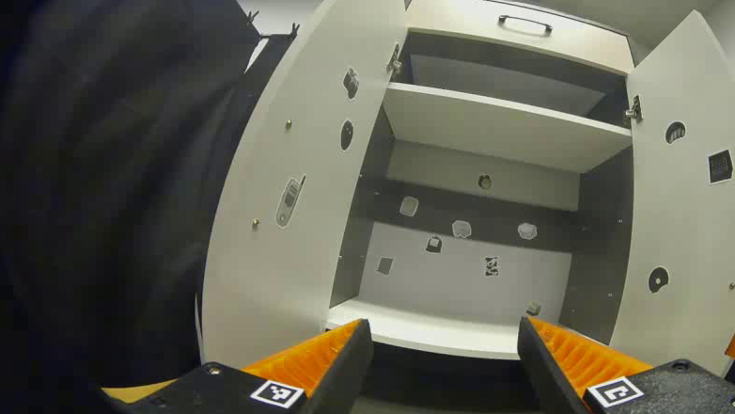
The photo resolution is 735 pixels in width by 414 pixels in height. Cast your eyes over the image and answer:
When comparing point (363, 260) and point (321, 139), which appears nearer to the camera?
point (321, 139)

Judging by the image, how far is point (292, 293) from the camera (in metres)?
0.321

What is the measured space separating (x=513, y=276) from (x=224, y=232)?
63.1 centimetres

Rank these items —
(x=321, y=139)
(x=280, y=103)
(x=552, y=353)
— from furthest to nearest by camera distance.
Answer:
(x=321, y=139) → (x=280, y=103) → (x=552, y=353)

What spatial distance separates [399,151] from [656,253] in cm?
61.3

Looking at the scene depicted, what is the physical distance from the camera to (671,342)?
18.5cm

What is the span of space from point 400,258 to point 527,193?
0.353m

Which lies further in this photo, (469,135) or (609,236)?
(469,135)

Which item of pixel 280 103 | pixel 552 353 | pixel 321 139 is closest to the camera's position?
pixel 552 353

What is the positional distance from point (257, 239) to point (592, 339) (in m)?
0.576

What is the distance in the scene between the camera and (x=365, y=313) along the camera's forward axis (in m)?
0.551

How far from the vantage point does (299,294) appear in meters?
0.336

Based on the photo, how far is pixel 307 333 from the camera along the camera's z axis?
0.367 metres

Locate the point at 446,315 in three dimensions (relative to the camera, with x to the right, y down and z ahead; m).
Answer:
(0.166, 0.287, 0.634)

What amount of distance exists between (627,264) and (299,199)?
499 mm

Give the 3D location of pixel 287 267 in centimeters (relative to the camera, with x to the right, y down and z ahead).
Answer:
(-8.6, 7.2, 30.3)

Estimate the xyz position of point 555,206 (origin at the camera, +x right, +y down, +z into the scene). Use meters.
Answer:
(0.449, 0.008, 0.621)

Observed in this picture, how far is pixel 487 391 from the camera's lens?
53.7 centimetres

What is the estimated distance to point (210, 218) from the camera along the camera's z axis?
0.929m

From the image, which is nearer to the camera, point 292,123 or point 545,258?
point 292,123

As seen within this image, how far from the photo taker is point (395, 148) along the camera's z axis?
74.1 centimetres

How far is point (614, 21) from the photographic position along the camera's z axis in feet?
3.079

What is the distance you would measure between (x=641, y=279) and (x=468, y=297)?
0.405m
